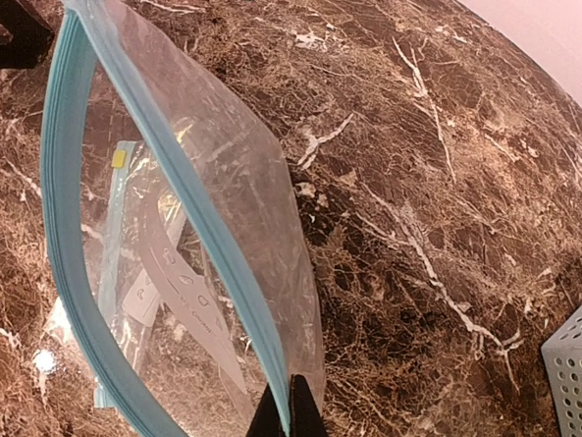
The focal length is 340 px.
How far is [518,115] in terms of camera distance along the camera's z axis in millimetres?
305

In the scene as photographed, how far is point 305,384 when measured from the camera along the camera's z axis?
85 mm

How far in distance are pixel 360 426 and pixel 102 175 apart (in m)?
0.269

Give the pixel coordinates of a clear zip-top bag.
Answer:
[207,208]

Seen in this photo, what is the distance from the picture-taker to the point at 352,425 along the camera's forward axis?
20.3cm

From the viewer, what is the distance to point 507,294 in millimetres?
244

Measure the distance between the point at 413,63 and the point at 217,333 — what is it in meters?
0.307

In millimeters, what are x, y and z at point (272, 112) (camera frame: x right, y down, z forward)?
(-15, -87, 267)

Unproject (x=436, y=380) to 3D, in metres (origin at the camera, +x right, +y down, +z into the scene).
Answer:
(0.110, 0.122, 0.218)

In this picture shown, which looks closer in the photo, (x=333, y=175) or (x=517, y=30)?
(x=333, y=175)

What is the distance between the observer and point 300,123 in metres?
0.267

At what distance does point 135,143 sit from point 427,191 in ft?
0.783

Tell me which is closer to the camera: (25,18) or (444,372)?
(25,18)

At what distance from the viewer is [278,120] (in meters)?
0.265

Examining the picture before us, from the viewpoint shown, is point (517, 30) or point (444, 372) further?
point (517, 30)

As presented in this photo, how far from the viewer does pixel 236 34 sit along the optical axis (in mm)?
290

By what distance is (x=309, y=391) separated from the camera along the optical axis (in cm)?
8.1

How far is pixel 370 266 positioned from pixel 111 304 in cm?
18.7
